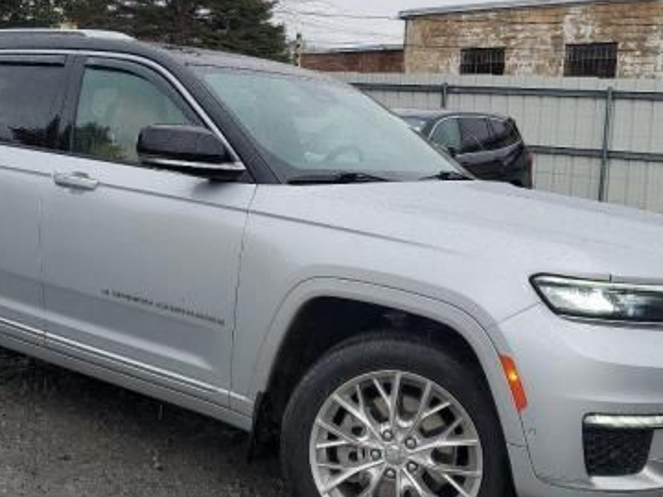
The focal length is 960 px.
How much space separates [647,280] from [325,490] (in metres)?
1.30

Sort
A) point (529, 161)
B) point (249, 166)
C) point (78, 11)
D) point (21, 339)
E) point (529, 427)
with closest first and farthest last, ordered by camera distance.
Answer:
1. point (529, 427)
2. point (249, 166)
3. point (21, 339)
4. point (529, 161)
5. point (78, 11)

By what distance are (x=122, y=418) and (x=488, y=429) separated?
233 cm

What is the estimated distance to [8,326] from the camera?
448 cm

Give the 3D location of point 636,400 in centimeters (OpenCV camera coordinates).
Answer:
(92, 46, 291)

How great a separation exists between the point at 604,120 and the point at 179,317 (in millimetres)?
12152

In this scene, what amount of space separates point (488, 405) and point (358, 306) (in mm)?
632

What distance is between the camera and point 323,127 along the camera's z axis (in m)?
4.18

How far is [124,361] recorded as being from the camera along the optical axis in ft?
13.0

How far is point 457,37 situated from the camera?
88.6 ft

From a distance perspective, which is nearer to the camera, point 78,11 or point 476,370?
point 476,370

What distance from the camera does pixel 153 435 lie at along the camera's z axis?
457cm

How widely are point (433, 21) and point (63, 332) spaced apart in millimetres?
24429

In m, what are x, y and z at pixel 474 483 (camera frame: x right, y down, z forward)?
(0.46, 0.77, 3.13)

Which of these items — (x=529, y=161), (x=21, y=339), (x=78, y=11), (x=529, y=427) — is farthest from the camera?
(x=78, y=11)

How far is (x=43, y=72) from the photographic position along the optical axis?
4.53 meters

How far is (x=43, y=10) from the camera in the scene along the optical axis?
70.5 feet

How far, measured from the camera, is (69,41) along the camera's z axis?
448 cm

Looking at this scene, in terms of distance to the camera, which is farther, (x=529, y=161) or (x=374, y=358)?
(x=529, y=161)

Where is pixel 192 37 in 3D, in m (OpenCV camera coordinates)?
(-3.84, -5.81, 26.61)

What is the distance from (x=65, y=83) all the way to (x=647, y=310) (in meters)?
2.77

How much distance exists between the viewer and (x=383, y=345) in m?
3.25

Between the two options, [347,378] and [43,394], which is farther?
[43,394]
